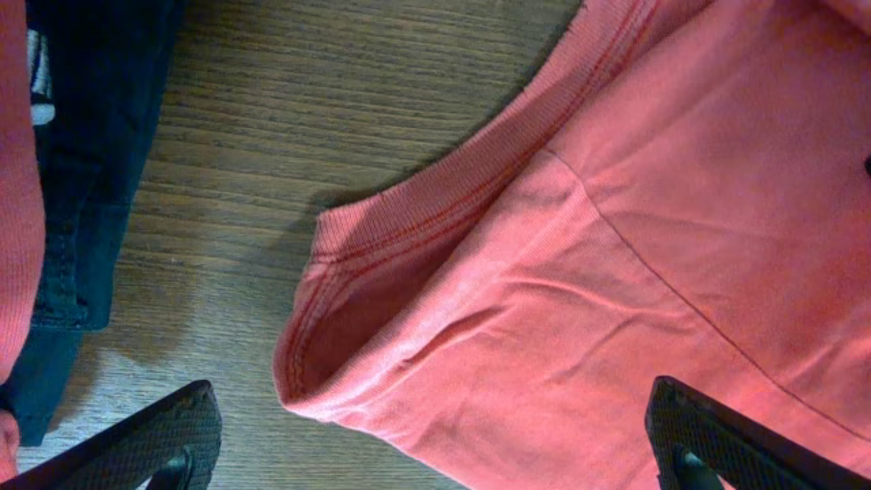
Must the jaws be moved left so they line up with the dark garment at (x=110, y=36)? Yes
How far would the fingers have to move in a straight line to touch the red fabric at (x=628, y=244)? Distance is 0.106 meters.
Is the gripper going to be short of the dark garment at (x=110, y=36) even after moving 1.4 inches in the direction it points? Yes
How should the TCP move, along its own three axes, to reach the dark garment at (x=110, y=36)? Move the gripper 0.082 meters to the left, 0.071 meters up and 0.052 meters forward.
